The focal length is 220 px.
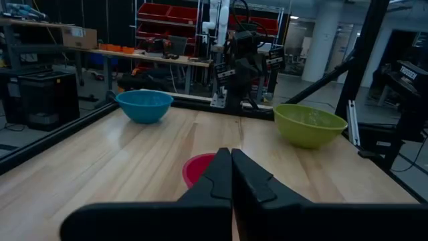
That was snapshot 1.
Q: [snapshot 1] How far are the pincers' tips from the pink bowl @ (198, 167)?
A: approximately 26.0 cm
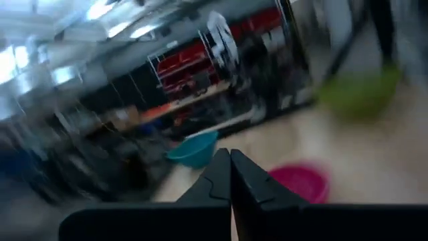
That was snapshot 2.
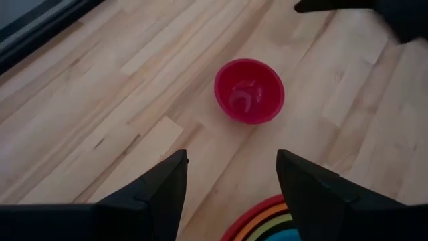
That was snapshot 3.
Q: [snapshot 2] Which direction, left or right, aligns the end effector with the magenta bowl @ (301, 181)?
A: right
